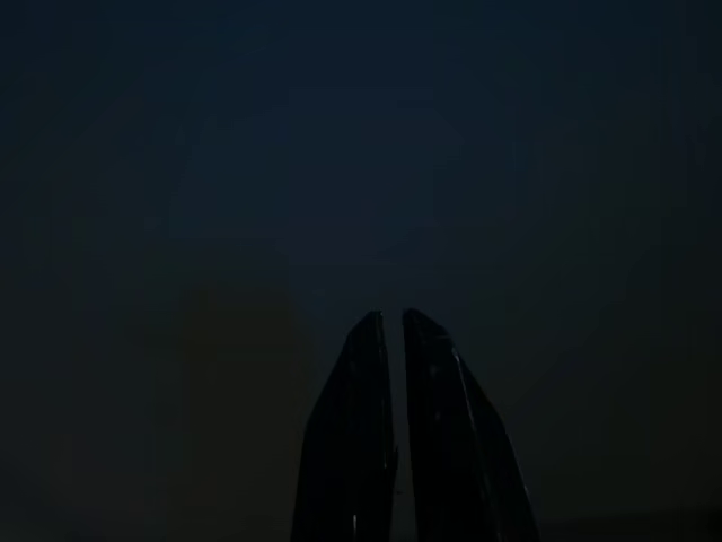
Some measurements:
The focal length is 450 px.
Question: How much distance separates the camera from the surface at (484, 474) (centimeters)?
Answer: 6.8cm

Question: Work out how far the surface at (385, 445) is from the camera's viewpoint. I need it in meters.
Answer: 0.070m

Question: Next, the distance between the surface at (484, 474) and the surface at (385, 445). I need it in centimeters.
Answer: 1.6cm

